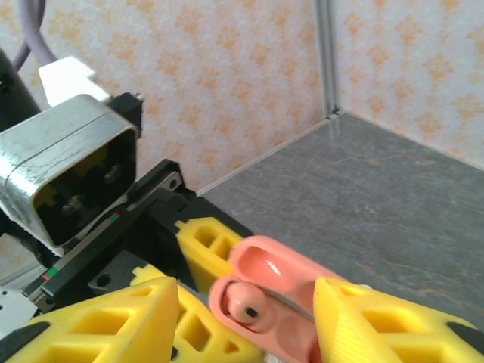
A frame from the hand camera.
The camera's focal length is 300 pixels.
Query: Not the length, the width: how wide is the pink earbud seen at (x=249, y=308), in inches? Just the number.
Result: 0.6
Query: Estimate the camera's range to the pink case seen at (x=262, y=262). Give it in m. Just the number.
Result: 0.129
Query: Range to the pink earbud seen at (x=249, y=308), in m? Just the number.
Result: 0.117
